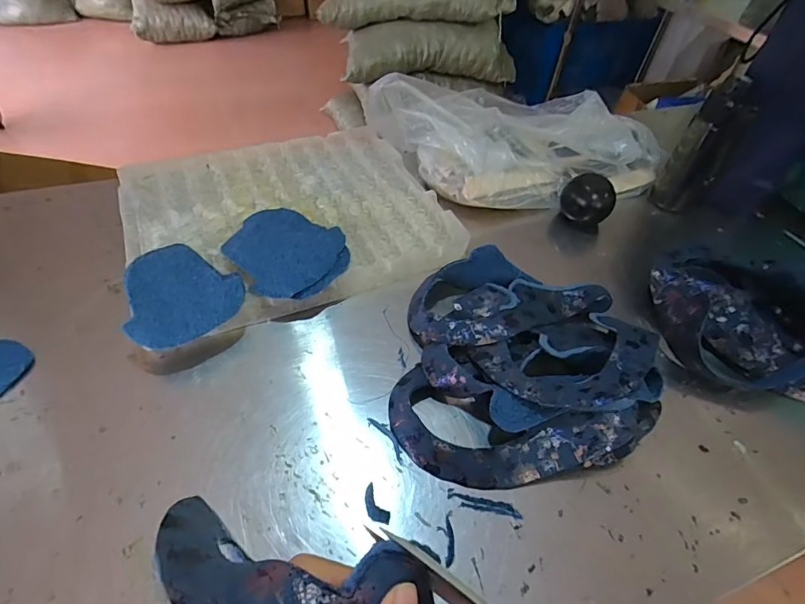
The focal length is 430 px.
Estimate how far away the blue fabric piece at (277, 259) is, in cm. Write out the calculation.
Opposite edges: (221, 252), (350, 252)
Real size ≈ 17.2 cm
Size in the image = 350 - 221 = 129 px
Distance from the camera = focal length * real size / size in the image = 430 * 17.2 / 129 = 57.3 cm
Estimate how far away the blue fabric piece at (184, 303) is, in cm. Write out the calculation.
Opposite edges: (126, 294), (245, 294)
Real size ≈ 14.3 cm
Size in the image = 245 - 126 = 119 px
Distance from the camera = focal length * real size / size in the image = 430 * 14.3 / 119 = 51.7 cm
